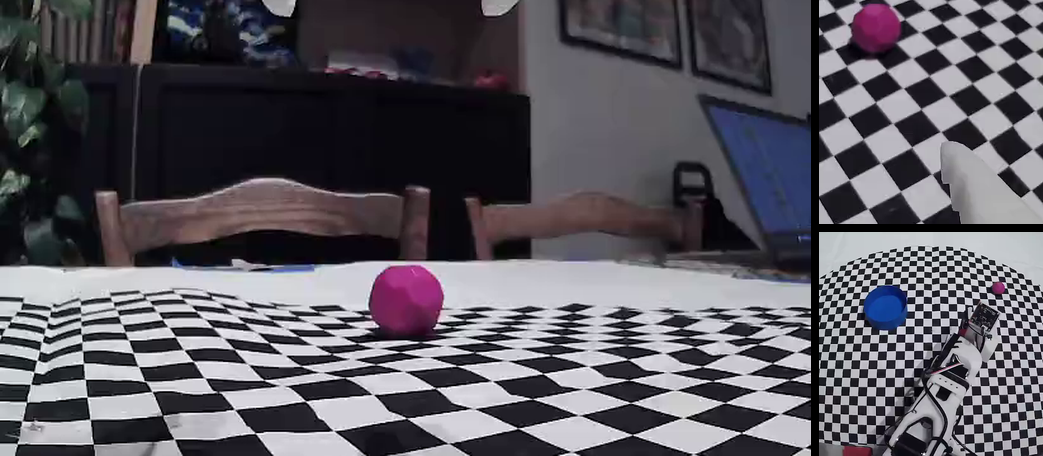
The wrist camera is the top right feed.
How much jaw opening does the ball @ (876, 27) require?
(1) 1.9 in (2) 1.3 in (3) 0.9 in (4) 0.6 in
(2) 1.3 in
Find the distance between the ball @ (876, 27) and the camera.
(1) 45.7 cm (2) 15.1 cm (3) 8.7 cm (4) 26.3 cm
(4) 26.3 cm
